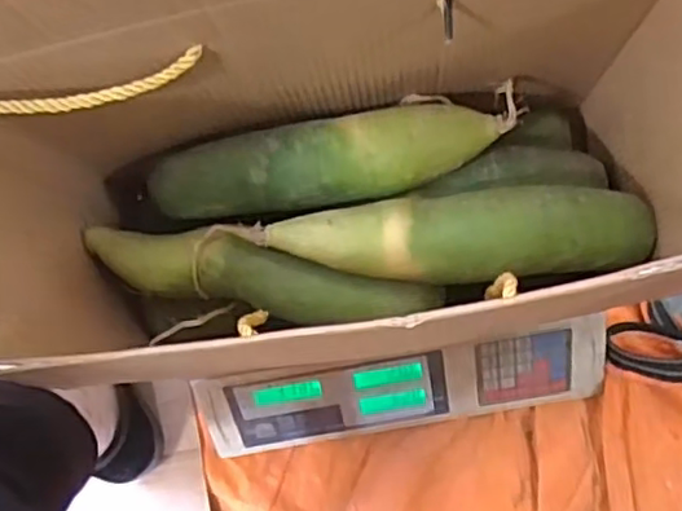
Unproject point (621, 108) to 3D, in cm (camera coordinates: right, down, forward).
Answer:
(18.4, -9.6, 51.3)

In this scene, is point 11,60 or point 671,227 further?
point 671,227

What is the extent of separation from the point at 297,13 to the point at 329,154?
0.323 ft

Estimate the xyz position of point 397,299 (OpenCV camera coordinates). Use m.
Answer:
(0.035, 0.027, 0.483)

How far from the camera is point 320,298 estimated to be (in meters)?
0.481

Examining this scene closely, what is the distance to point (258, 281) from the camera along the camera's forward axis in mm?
488

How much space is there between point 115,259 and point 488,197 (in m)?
0.237

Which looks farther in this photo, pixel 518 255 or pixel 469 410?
pixel 469 410

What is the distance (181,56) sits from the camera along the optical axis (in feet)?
1.264

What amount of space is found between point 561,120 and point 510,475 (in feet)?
1.000

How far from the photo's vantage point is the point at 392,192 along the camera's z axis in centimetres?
47.6

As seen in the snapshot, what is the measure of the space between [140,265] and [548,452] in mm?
384

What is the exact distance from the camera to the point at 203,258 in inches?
19.32

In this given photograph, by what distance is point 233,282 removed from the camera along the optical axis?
1.621ft

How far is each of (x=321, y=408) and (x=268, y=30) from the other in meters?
0.355

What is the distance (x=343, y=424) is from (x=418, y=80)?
0.308m

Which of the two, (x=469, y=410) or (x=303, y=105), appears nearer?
(x=303, y=105)

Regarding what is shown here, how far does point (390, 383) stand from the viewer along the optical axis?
0.641 metres

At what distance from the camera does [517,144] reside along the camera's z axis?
0.508m

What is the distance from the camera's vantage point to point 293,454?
0.683 meters

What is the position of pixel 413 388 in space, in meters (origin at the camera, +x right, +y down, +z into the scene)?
(0.060, 0.111, 0.646)

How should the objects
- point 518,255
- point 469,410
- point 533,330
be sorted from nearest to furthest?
point 518,255 → point 533,330 → point 469,410

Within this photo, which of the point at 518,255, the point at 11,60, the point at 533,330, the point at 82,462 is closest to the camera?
the point at 11,60
